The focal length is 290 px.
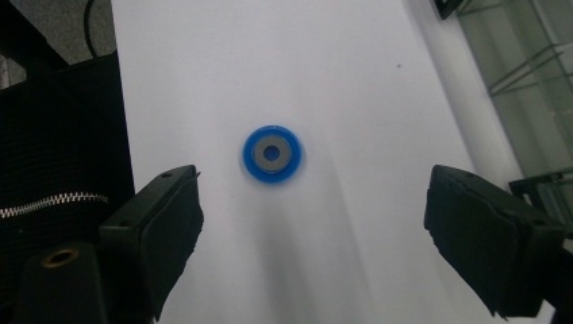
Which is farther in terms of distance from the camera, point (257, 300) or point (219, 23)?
point (219, 23)

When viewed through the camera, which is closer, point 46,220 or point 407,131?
point 407,131

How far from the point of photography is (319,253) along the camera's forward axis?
14.2 centimetres

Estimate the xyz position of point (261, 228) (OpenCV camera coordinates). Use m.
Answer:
(-0.012, 0.033, 0.146)

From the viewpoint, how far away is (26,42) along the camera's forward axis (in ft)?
1.273

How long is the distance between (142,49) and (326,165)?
0.124 metres

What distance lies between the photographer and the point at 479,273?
0.237ft

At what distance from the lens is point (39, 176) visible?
179mm

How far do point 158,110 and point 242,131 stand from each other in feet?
0.159

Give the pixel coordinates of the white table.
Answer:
[352, 81]

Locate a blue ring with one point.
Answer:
(270,151)

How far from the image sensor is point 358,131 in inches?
5.99

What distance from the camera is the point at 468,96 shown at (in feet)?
0.501

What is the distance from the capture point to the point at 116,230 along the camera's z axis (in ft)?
0.198

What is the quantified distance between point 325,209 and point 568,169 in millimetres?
99

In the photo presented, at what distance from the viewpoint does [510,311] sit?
6.5cm

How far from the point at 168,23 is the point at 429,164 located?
164 mm

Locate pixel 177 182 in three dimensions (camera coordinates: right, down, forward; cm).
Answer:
(-3.1, 0.6, 8.4)
